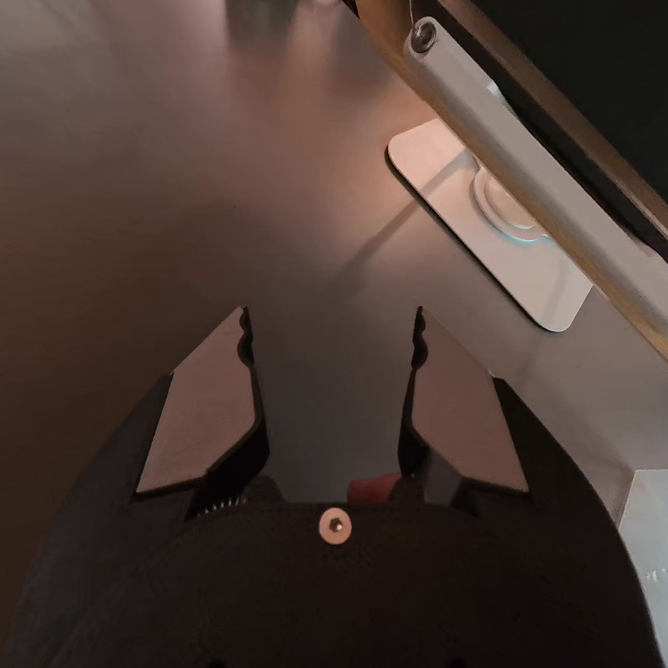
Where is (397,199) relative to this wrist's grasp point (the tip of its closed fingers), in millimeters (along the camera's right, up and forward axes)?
(53, 97, 79)

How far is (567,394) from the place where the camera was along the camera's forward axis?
220mm

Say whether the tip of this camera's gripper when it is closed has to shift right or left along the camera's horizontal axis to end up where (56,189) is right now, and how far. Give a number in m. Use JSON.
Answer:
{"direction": "left", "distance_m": 0.147}

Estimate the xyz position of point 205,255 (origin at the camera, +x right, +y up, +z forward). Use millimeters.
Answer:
(-75, 46, 163)

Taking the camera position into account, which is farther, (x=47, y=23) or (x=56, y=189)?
(x=47, y=23)

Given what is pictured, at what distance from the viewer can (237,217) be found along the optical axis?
0.586 ft

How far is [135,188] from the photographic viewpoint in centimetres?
16.3

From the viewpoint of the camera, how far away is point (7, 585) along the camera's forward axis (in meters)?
0.099

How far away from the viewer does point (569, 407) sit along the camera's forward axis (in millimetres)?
215

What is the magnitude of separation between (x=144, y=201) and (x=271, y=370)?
12.3 cm

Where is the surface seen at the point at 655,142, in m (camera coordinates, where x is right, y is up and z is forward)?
(0.140, 0.084, 0.122)

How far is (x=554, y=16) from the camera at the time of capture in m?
0.122

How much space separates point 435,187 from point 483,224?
0.054 m

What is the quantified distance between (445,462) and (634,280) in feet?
0.486

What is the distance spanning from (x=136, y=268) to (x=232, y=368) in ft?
0.335

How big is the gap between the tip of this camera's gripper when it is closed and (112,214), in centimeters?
13.2

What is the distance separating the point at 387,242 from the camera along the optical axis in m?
0.212

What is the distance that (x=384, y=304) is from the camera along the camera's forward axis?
0.192 meters

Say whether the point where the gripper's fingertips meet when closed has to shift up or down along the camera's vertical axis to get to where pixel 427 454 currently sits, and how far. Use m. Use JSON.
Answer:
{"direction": "down", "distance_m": 0.043}

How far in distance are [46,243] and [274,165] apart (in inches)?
5.56

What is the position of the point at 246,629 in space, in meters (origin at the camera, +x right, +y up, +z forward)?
(-0.012, -0.041, 0.039)

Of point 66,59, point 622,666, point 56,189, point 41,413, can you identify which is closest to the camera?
point 622,666

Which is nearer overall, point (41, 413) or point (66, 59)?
point (41, 413)

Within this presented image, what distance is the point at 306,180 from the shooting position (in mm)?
207

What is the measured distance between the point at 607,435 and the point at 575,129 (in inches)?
8.64

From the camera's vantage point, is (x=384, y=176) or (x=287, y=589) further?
(x=384, y=176)

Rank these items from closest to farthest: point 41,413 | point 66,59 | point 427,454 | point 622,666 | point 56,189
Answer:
1. point 622,666
2. point 427,454
3. point 41,413
4. point 56,189
5. point 66,59
